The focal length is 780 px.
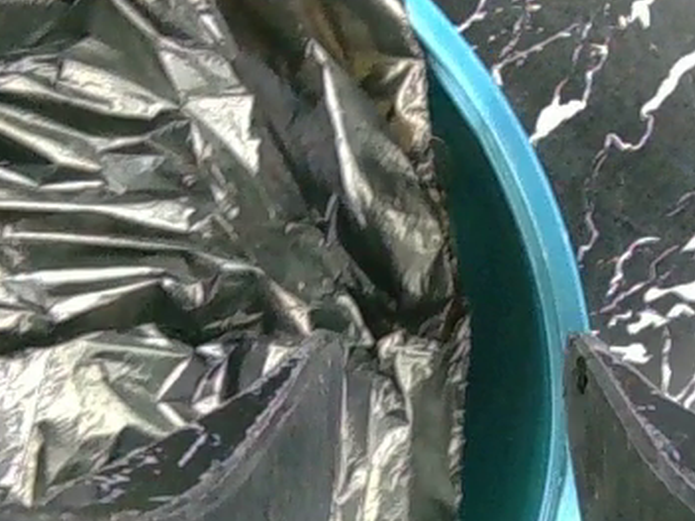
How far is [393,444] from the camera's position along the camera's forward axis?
0.172 m

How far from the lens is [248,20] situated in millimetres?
157

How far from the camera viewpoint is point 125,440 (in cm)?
18.2

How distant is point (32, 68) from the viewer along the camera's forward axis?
0.548 ft

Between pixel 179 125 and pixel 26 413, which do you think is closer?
pixel 179 125

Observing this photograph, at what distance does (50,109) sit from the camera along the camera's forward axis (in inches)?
6.73

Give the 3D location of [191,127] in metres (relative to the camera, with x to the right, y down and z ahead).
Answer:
(-0.032, -0.027, 0.167)

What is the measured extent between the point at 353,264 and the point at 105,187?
2.22 inches

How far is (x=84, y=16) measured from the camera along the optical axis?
0.517 feet

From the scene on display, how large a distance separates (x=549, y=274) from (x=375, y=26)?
60 mm

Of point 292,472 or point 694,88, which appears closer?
point 292,472

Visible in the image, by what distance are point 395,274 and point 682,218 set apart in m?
0.289

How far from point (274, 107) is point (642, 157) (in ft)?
0.960

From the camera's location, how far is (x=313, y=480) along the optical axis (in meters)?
0.119

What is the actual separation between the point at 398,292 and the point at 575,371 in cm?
4.9

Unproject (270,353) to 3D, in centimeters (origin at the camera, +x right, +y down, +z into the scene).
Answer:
(-1.6, 2.1, 17.6)

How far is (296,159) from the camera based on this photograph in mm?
168

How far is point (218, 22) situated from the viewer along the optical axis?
0.156 meters

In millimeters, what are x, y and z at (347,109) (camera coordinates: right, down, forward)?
(0, -30, 157)

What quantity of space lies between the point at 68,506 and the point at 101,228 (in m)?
0.111

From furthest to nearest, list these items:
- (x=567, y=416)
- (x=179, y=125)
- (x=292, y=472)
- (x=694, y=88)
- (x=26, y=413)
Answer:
(x=694, y=88) > (x=26, y=413) > (x=179, y=125) > (x=567, y=416) > (x=292, y=472)

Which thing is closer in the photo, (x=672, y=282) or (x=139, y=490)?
(x=139, y=490)

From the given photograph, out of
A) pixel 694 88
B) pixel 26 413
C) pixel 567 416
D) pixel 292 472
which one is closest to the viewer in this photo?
pixel 292 472
